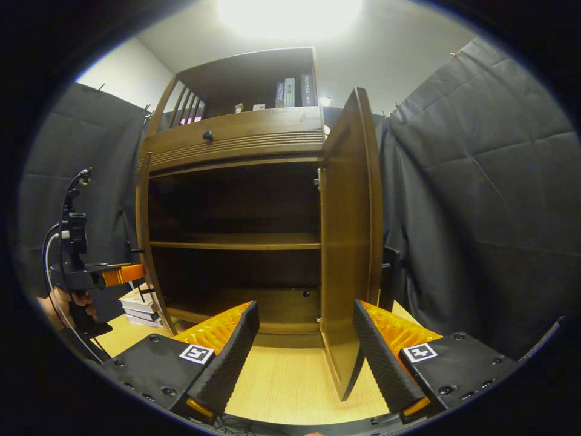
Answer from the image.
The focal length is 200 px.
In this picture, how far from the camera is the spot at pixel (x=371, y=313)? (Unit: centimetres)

11.2 centimetres

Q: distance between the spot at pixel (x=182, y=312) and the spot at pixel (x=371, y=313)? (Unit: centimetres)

65.7 centimetres

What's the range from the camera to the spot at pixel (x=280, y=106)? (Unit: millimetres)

574 millimetres

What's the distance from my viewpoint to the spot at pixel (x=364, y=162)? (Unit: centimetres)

14.8 centimetres

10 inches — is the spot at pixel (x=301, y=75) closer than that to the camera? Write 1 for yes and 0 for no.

0

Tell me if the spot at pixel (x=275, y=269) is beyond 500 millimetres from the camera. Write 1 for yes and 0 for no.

1

